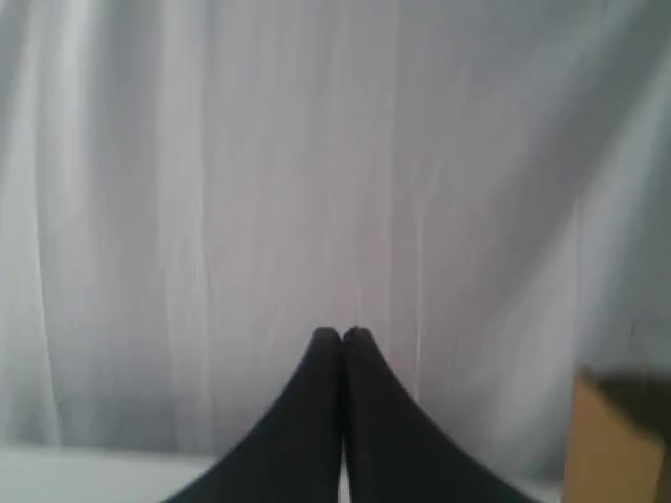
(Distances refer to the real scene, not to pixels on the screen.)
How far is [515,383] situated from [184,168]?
533 mm

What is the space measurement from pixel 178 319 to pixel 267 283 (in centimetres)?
14.9

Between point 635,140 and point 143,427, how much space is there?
791 mm

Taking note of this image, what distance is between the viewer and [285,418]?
0.259 ft

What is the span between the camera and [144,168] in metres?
0.71

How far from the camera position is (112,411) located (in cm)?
80.1

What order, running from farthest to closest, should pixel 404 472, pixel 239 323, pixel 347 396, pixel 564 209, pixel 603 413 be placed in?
pixel 239 323
pixel 564 209
pixel 603 413
pixel 347 396
pixel 404 472

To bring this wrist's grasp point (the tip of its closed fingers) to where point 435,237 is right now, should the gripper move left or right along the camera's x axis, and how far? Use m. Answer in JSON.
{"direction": "right", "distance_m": 0.131}

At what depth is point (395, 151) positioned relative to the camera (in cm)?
65.9

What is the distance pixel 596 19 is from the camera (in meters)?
0.60

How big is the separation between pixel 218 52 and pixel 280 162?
159mm

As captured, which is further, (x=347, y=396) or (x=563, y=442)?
(x=563, y=442)

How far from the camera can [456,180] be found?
2.149 feet

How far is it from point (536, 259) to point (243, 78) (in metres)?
0.44

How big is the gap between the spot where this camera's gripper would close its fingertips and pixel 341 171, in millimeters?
564

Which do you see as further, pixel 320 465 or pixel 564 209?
pixel 564 209

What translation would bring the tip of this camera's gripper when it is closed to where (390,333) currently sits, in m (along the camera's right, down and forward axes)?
(0.075, 0.111, 0.578)

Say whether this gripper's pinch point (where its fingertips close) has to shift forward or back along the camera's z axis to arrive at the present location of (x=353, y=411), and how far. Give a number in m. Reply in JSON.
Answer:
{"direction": "back", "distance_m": 0.037}

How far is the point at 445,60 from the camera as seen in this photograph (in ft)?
2.06

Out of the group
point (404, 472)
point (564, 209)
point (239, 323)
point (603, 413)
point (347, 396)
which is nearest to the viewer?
point (404, 472)

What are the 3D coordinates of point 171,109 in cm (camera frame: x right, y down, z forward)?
(-21.6, -15.8, 69.0)

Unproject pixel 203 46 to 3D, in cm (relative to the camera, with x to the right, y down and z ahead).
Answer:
(-16.6, -23.3, 66.5)

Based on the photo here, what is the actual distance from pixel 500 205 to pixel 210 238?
39.2 centimetres

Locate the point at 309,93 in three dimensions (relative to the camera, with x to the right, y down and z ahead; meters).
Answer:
(-0.031, -0.172, 0.660)

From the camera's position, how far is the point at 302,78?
0.66 m

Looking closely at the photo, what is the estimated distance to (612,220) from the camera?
0.64m
